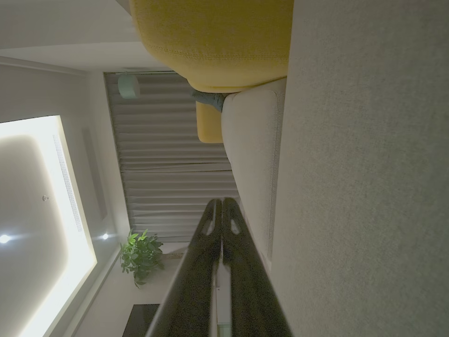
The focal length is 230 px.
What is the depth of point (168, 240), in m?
4.456
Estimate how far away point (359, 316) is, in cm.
18.6
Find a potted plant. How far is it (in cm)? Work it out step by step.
Position in the image: (141, 254)
Edge pixels: (122, 270), (158, 240)
Apparent span = √((158 - 122)² + (270 - 240)²) = 47 px
Actual span ≈ 73.5 cm
Distance from the camera = focal length × actual span / apparent span = 230 × 73.5 / 47 = 359.7 cm
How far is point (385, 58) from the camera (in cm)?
15.0
